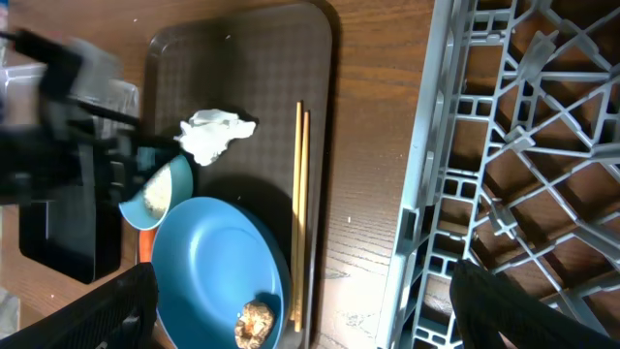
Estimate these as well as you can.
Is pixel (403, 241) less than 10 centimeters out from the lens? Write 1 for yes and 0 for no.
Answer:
0
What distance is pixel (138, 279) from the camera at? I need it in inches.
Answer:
3.2 inches
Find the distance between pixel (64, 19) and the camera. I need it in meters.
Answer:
0.588 meters
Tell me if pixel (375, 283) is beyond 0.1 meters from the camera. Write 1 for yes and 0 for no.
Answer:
1
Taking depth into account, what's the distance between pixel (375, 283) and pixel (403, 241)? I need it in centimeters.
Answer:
12.4 centimeters
